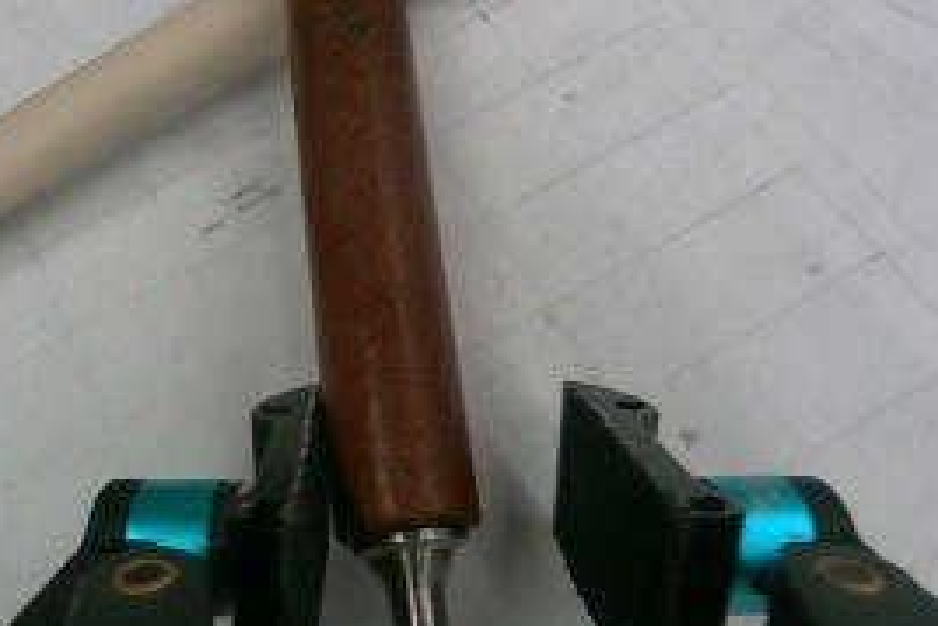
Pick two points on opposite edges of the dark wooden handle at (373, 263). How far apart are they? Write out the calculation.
True span ~ 1.5 cm
Endpoints: (313, 272), (437, 255)
Span in pixels = sqrt((437 - 313)**2 + (272 - 255)**2) = 125 px
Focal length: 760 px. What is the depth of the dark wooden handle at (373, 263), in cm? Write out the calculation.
Distance = focal length * true span / span in pixels = 760 * 1.5 / 125 = 9.1 cm
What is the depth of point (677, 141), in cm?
12.9
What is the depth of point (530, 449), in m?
0.114
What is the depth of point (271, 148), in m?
0.139
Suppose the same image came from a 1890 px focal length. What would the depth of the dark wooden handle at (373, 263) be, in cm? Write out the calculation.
Distance = focal length * true span / span in pixels = 1890 * 1.5 / 125 = 22.7 cm
